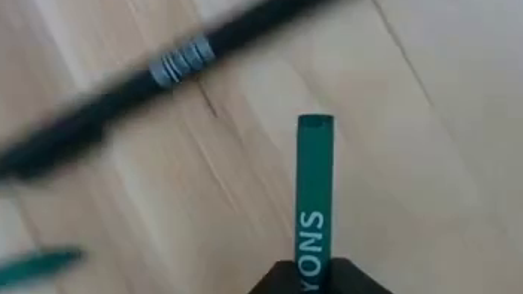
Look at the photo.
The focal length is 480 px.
Input: If a vertical crop line were drawn between the black pen at (x=195, y=52) and the green crayon at (x=313, y=196), which side, right or left, should you keep to retain the black pen at (x=195, y=52)?
Output: left
Input: Sweeping the green crayon at (x=313, y=196) closer to the black pen at (x=195, y=52): fingers go on which side of the green crayon at (x=313, y=196), left or right, in the camera view?
Output: right
Input: Using top-left origin pixel coordinates, which of the black pen at (x=195, y=52) or the green crayon at (x=313, y=196) has the maximum vertical coordinate?
Output: the green crayon
